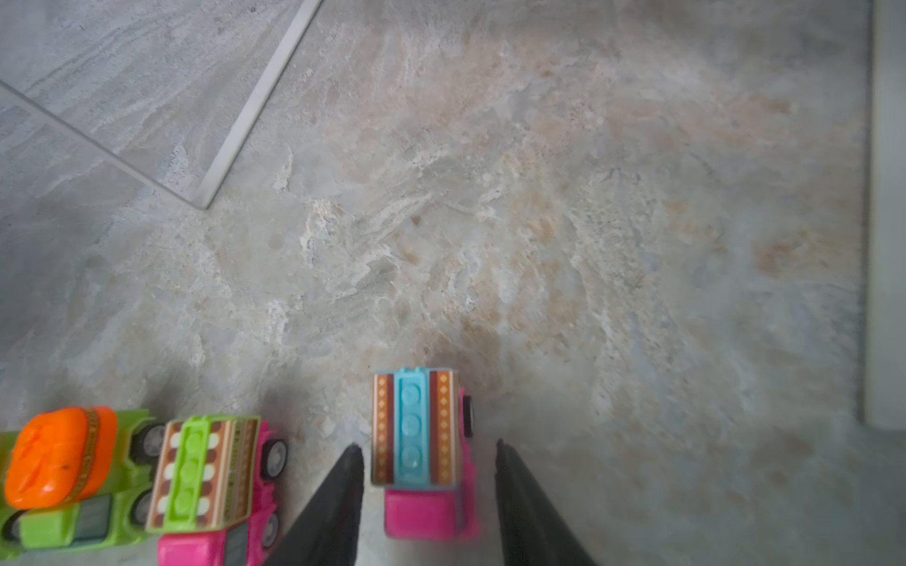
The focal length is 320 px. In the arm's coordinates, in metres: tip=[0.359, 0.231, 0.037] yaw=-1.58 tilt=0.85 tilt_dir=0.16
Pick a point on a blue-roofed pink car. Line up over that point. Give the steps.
Blue-roofed pink car: pixel (416, 426)
Going straight down, the gripper lands at: (425, 463)
Error right in the picture ≈ 0.000 m
Error up in the picture ≈ 0.010 m
Picture right, in the arm's axes = (cos(yaw), sin(yaw)) = (cos(-1.58), sin(-1.58)) = (-0.009, -1.000)
Picture up, in the arm's axes = (-sin(yaw), cos(yaw)) = (1.000, -0.009)
Move = error right × picture right + error up × picture up = 0.000 × (-0.009, -1.000) + 0.010 × (1.000, -0.009) = (0.010, 0.000) m
Goal = tip + move = (0.359, 0.231) + (0.010, 0.000) = (0.369, 0.231) m
Length of the move = √(0.010² + 0.000²) = 0.010 m
Lined up already (within 0.02 m)? 0.010 < 0.02, so yes
